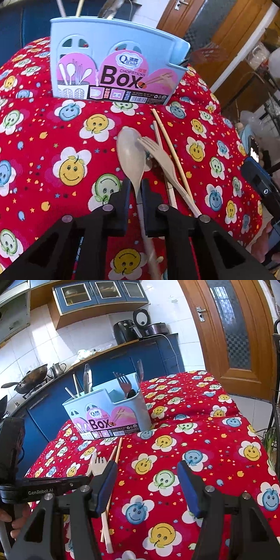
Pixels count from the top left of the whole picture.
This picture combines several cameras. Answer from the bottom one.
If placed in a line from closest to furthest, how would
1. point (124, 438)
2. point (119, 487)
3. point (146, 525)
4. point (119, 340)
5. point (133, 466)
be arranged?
point (146, 525)
point (119, 487)
point (133, 466)
point (124, 438)
point (119, 340)

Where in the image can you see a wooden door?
[232,329]

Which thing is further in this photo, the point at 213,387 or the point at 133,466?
the point at 213,387

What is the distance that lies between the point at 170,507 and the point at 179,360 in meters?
1.606

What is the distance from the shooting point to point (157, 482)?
0.156 meters

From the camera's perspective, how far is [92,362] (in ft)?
2.631

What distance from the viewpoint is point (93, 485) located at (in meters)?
0.081

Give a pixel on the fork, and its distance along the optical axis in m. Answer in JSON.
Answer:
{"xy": [101, 463], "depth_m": 0.210}

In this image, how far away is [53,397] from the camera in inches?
26.75

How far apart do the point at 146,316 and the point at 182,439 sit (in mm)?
1763

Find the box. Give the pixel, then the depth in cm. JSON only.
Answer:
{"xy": [107, 413], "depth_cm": 26.2}

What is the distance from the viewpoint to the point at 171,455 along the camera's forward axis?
0.607ft

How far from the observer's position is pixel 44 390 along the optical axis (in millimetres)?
629

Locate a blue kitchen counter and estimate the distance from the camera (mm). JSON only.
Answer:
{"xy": [124, 357], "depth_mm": 960}

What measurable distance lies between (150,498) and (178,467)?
0.062 meters

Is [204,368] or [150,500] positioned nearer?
[150,500]

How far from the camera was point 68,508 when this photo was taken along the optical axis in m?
0.059

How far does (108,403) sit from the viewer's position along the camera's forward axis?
0.248 meters

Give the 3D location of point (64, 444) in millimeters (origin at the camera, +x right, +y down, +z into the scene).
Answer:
(-227, 69, 346)

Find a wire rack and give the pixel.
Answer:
(277, 357)

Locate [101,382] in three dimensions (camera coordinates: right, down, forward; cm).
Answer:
(-27.1, -26.7, 88.6)

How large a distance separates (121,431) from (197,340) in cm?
145.2
